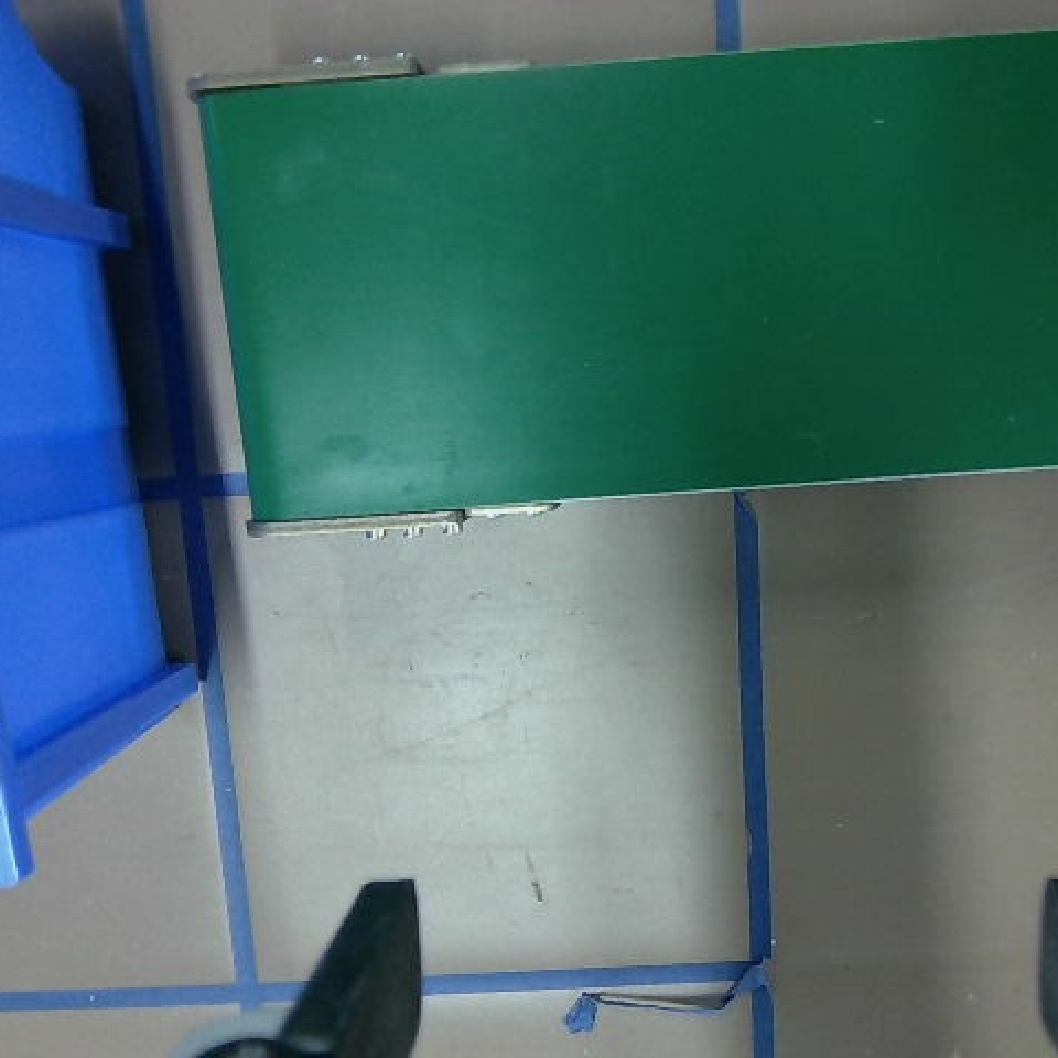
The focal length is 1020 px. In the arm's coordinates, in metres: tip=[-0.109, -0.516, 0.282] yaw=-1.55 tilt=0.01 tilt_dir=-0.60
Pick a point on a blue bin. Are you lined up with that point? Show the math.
Blue bin: pixel (60, 673)
Going straight down, the gripper lands at: (690, 594)
Error right in the image ≈ -0.229 m
Error up in the image ≈ -0.010 m
Image right, in the arm's axes = (cos(yaw), sin(yaw)) = (cos(-1.55), sin(-1.55)) = (0.021, -1.000)
Image up, in the arm's axes = (-sin(yaw), cos(yaw)) = (1.000, 0.021)
Move = error right · image right + error up · image up = -0.229 · (0.021, -1.000) + (-0.010) · (1.000, 0.021) = (-0.015, 0.229) m
Target = tip + move = (-0.109, -0.516) + (-0.015, 0.229) = (-0.124, -0.287) m
Distance to move = √((-0.015)² + 0.229²) = 0.229 m
Lined up (within 0.02 m)? 0.229 ≥ 0.02, so no
